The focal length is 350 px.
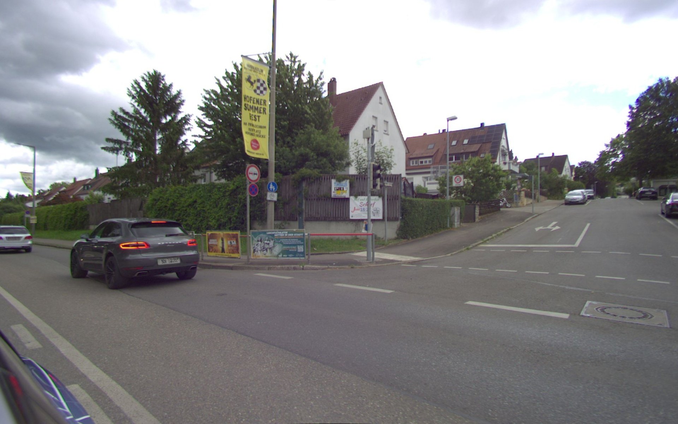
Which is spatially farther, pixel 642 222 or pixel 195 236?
pixel 642 222

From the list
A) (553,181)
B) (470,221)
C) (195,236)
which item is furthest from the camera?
(553,181)

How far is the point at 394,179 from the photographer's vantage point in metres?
15.9

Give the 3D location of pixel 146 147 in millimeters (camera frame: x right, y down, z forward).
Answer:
(-16237, -5318, 30543)

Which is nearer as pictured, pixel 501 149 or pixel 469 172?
pixel 469 172

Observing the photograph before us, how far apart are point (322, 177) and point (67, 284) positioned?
397 inches

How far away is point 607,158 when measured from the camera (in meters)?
79.3

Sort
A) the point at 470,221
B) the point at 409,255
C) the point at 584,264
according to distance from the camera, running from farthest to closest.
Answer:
the point at 470,221 > the point at 409,255 > the point at 584,264

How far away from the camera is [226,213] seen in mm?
18708

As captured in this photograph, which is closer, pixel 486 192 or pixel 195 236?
pixel 195 236

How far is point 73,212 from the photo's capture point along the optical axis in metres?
38.1

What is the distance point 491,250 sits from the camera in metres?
12.7

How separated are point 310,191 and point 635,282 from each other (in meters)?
11.7

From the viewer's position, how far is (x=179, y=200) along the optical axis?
72.0ft

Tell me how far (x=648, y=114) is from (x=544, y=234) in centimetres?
6099

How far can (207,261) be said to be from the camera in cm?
762

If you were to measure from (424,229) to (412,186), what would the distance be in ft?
11.8

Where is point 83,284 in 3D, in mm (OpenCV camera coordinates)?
(-5934, 1710, 8351)

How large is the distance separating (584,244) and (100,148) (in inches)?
1413

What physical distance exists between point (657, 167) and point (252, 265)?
76829 millimetres

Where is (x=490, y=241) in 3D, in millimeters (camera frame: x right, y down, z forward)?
(6722, 1260, 15119)

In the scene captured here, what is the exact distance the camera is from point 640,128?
55878 mm

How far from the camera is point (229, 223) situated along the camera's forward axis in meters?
18.6
